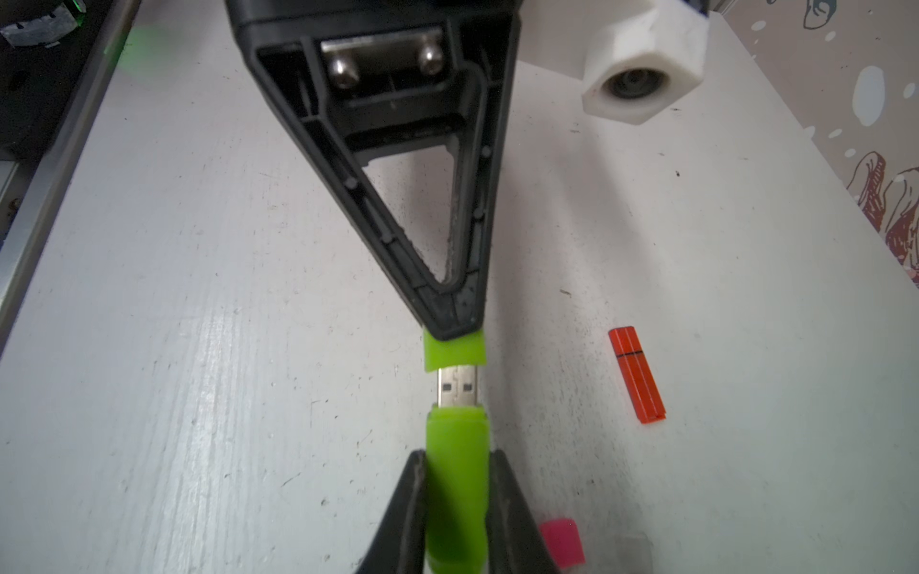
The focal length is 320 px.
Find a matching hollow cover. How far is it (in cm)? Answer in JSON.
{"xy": [453, 354], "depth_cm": 9.4}
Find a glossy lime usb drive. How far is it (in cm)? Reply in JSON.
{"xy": [456, 446], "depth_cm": 8.9}
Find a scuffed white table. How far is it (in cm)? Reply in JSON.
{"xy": [198, 299], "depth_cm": 16.6}
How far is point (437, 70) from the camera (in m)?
0.080
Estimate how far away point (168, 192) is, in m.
0.184
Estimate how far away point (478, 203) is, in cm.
9.1
